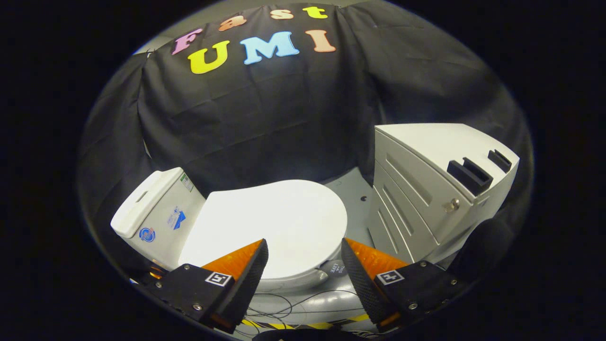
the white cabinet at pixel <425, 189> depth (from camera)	9.6 inches
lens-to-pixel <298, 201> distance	15.5 inches
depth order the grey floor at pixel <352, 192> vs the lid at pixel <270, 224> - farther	The grey floor
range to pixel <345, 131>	43.1 inches
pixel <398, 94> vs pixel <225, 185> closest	Pixel <398, 94>
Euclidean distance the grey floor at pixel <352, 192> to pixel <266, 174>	25.2 inches
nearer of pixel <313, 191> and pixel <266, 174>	Pixel <313, 191>
